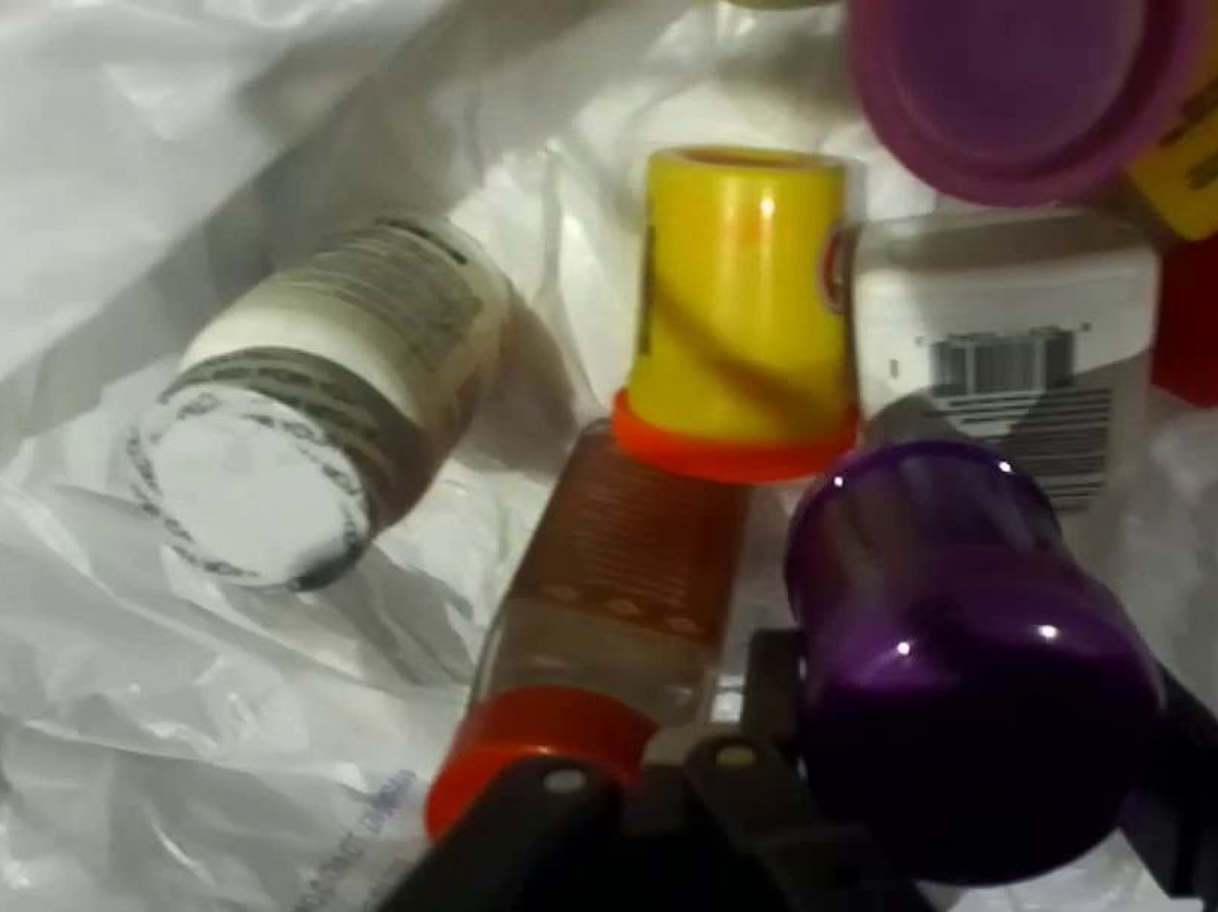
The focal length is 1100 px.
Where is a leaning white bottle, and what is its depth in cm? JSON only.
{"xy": [334, 392], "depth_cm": 18.0}
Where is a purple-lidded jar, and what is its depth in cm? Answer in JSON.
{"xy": [1011, 75], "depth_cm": 16.9}
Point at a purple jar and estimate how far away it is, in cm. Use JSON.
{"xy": [966, 676], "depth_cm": 12.5}
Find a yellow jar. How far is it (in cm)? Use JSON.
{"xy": [740, 301], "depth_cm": 20.3}
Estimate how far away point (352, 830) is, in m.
0.26
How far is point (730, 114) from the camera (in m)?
0.22
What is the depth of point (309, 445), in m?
0.17
